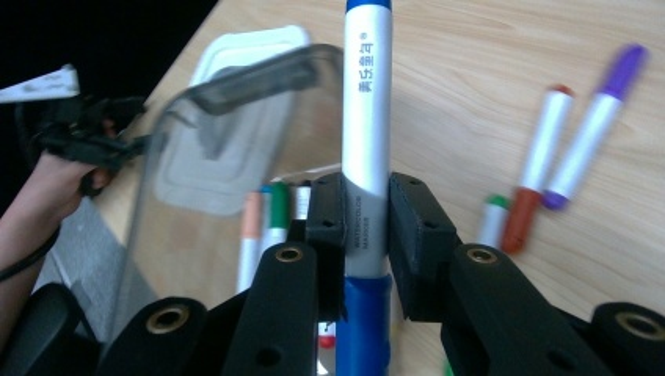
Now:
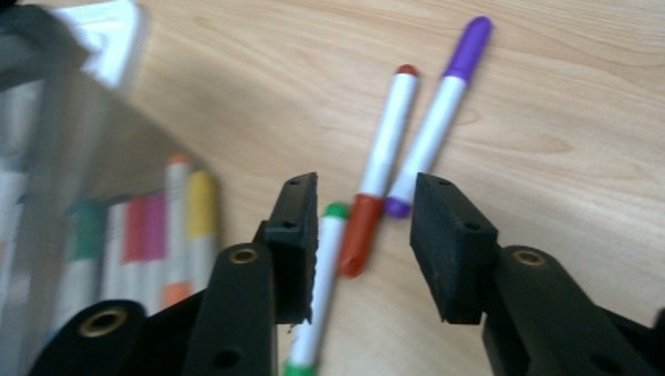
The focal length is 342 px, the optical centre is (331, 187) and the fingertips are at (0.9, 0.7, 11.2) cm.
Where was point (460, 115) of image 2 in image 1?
[612, 128]
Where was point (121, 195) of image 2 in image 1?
[304, 180]
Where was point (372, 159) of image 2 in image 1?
[530, 161]
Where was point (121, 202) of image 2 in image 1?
[306, 186]
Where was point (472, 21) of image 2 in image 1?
[628, 50]
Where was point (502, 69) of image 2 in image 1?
[654, 90]
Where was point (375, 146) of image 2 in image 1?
[532, 150]
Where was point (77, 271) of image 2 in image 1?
[272, 237]
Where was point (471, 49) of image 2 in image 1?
[625, 73]
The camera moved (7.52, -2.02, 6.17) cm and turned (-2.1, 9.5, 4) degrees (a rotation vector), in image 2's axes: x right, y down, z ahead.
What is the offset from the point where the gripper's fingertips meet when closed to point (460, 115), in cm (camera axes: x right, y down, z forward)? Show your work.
In image 1: (612, 128)
Lens distortion: small
With the camera's turn undone = (612, 128) rotated by (2.1, -9.5, -4) degrees = (525, 106)
Disparity in x = 525 - 460 = 65 px
Pixels from centre = 525 - 331 = 194 px
Depth = (focal length * move right - pixels from centre * move ahead) / disparity = (342 * 7.52 - 194 * 6.17) / 65 = (2571.84 - 1196.98) / 65 = 1374.86 / 65 = 21.2 cm
Right of the camera = (x - centre x) * depth / focal length = (460 - 331) * 21.2 / 342 = 8.0 cm
Down from the camera = (y - centre y) * depth / focal length = (115 - 187) * 21.2 / 342 = -4.5 cm
From the fingertips = (right, down, depth) - fingertips = (8.0, -4.5, 21.2) - (0.9, 0.7, 11.2) = (7.1, -5.2, 10.0) cm
If I closed now, would that point be between the fingertips? no
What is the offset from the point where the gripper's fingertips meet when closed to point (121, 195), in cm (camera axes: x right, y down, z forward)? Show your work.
In image 1: (304, 180)
Lens distortion: small
With the camera's turn undone = (304, 180) rotated by (2.1, -9.5, -4) degrees = (245, 171)
Disparity in x = 245 - 121 = 124 px
Pixels from centre = 245 - 331 = -86 px
Depth = (focal length * move right - pixels from centre * move ahead) / disparity = (342 * 7.52 - (-86) * 6.17) / 124 = (2571.84 - (-530.62)) / 124 = 3102.46 / 124 = 25.0 cm
Right of the camera = (x - centre x) * depth / focal length = (121 - 331) * 25.0 / 342 = -15.4 cm
Down from the camera = (y - centre y) * depth / focal length = (195 - 187) * 25.0 / 342 = 0.6 cm
From the fingertips = (right, down, depth) - fingertips = (-15.4, 0.6, 25.0) - (0.9, 0.7, 11.2) = (-16.3, -0.1, 13.8) cm
If I closed now, would that point be between the fingertips? no
